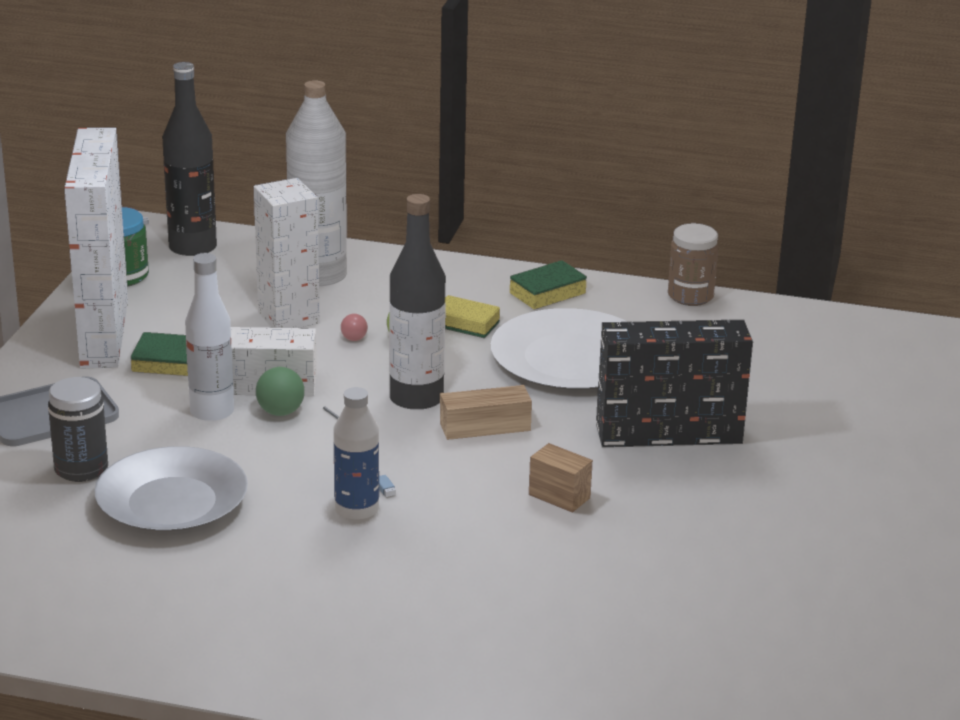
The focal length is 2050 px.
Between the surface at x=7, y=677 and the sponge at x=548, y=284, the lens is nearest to the surface at x=7, y=677.
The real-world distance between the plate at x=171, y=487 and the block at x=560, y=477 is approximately 0.50 metres.
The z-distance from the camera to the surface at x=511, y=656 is 2.35 metres.
